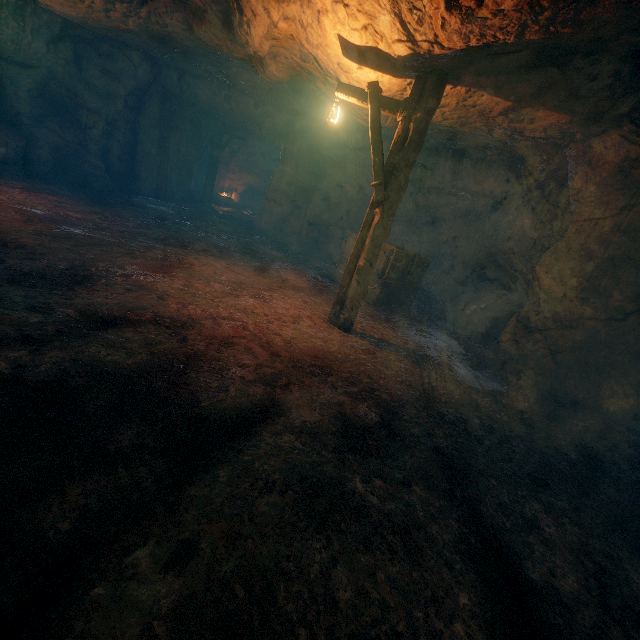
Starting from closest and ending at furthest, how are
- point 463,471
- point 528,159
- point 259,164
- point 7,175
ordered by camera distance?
point 463,471 < point 528,159 < point 7,175 < point 259,164

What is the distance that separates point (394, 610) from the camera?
201 cm

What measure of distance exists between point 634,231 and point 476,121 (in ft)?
11.9

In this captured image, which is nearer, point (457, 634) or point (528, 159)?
point (457, 634)

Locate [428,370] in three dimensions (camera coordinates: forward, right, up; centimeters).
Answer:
(606, 206, -96)

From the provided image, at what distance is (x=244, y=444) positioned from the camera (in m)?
2.95

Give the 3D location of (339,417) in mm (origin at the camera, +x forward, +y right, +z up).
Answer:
(3723, 227, -1134)

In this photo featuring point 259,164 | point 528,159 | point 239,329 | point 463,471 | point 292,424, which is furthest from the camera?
point 259,164

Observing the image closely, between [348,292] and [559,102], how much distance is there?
4.54 metres

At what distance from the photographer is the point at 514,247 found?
9.23 metres

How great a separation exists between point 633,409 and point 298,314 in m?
7.24

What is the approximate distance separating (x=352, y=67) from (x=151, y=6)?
528 cm

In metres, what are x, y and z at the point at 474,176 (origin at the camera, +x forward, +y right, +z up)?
(10.27, 4.96, 4.61)

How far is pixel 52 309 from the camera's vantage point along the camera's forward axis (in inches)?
155

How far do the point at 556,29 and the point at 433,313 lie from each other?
8.10 meters

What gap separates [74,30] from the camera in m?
9.84

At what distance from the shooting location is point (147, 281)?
18.2 ft

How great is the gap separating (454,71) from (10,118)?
13628mm

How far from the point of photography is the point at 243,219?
17750 mm

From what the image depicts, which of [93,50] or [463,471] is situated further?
[93,50]

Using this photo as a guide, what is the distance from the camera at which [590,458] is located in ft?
15.6

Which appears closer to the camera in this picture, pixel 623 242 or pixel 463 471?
pixel 463 471

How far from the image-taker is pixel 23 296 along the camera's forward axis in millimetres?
3980
